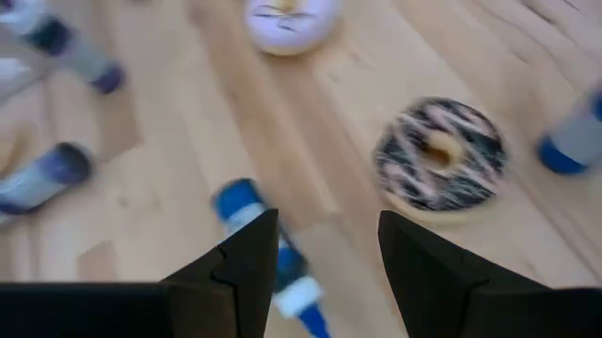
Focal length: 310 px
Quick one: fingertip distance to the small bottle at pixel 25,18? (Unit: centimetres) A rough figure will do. Approx. 30 centimetres
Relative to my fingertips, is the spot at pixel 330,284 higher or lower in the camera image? Lower
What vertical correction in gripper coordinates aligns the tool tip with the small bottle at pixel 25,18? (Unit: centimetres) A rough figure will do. Up by 9 centimetres
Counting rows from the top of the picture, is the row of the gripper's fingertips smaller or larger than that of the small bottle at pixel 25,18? Larger
